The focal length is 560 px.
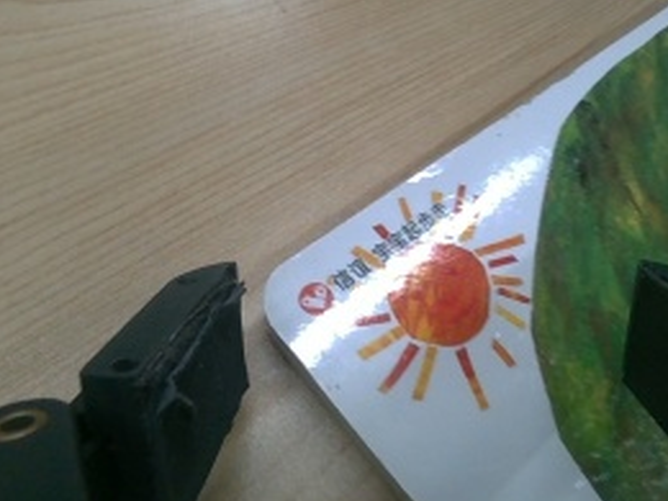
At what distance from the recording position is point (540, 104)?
14.5 cm

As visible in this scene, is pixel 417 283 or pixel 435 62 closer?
pixel 417 283

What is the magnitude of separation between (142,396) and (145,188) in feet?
0.259

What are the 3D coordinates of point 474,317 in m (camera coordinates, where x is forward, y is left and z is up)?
(0.116, -0.030, -0.014)

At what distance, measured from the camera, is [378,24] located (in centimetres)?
16.6

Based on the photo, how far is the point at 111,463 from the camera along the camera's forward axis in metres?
0.065

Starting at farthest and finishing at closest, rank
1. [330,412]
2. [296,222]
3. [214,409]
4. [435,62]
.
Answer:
[435,62] → [296,222] → [330,412] → [214,409]

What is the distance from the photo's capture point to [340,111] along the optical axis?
0.489ft

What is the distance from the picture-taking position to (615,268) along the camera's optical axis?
123 mm

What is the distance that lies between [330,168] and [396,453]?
0.232ft

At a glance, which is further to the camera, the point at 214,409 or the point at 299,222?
the point at 299,222

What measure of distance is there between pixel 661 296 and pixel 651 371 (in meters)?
0.012

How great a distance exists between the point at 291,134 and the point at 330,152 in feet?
0.036

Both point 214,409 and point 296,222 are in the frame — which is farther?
point 296,222

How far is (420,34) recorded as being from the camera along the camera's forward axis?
0.166 m

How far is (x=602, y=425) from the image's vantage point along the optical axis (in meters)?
0.107

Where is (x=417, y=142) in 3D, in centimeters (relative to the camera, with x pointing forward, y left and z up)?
(14.7, -2.2, 2.8)

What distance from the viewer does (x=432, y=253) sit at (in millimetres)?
122

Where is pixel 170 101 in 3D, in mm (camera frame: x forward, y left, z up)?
(145, 41, 37)

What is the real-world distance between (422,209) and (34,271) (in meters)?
0.084

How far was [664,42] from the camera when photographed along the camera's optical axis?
16.0 cm

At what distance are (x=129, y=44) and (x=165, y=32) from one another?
10mm

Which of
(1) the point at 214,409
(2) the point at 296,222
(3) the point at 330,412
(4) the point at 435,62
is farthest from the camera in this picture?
(4) the point at 435,62
